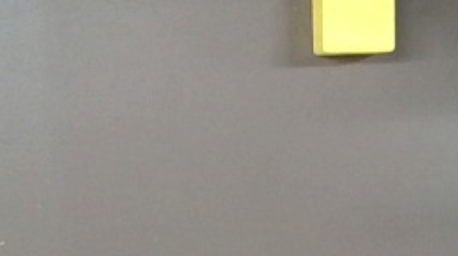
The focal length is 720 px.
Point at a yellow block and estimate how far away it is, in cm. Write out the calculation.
Pixel: (353, 8)
Endpoints: (314, 18), (394, 15)
Size in pixels = √((394 - 314)² + (18 - 15)²) = 80 px
Physical size ≈ 5.4 cm
Distance from the camera = focal length · physical size / size in pixels = 720 · 5.4 / 80 = 48.6 cm
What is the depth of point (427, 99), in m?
0.544
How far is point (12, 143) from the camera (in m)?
0.550
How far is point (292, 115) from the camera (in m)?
0.546
